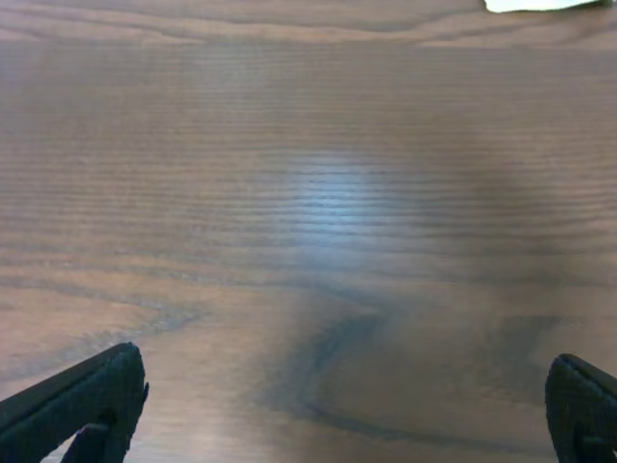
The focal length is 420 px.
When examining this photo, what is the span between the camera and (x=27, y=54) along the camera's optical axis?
281 mm

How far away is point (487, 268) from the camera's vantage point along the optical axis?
19.4cm

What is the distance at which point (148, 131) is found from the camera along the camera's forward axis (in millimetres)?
245

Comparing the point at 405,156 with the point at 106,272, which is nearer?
the point at 106,272

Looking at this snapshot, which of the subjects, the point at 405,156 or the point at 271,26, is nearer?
the point at 405,156

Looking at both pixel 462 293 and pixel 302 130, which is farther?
pixel 302 130

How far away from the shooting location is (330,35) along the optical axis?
27.7 centimetres

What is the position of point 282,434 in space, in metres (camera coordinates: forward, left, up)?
(0.167, 0.010, -0.081)

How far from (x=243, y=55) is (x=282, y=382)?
0.203 meters

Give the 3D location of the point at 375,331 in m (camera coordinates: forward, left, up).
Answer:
(0.184, -0.030, -0.044)

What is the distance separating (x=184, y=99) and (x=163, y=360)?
6.02 inches

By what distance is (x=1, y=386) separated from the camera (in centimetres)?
18.4

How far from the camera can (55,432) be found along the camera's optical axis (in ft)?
0.235

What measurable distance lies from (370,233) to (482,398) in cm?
8.9

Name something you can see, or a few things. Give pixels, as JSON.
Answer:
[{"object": "pale strip", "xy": [540, 5]}]

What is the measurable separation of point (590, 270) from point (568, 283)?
0.014m

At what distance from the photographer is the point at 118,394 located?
0.089 meters

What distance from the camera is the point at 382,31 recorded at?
0.277m
